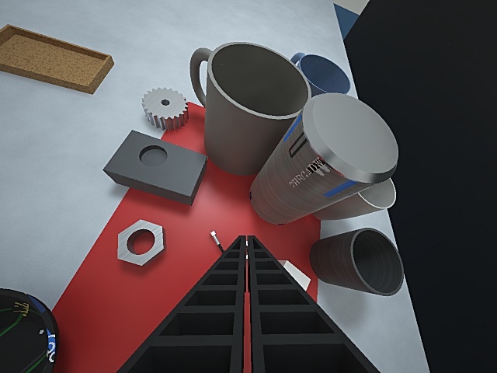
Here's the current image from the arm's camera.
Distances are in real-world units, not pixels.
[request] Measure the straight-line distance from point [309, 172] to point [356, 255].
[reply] roughly 5.5 inches
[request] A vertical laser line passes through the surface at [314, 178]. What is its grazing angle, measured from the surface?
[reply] roughly 0°
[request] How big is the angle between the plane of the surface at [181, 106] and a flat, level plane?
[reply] roughly 2°
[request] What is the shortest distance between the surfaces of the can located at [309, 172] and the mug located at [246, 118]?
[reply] roughly 0.2 inches
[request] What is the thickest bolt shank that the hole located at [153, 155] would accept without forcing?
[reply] roughly 0.9 inches
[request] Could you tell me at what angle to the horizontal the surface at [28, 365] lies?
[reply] roughly 0°
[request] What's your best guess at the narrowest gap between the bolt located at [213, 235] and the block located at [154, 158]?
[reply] roughly 1.3 inches
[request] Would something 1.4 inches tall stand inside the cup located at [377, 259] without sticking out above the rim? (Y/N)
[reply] Y
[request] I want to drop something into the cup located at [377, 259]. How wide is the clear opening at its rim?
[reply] roughly 1.9 inches
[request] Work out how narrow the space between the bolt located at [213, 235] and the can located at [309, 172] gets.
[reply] roughly 1.8 inches
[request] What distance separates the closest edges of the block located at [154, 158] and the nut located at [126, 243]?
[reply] roughly 1.1 inches
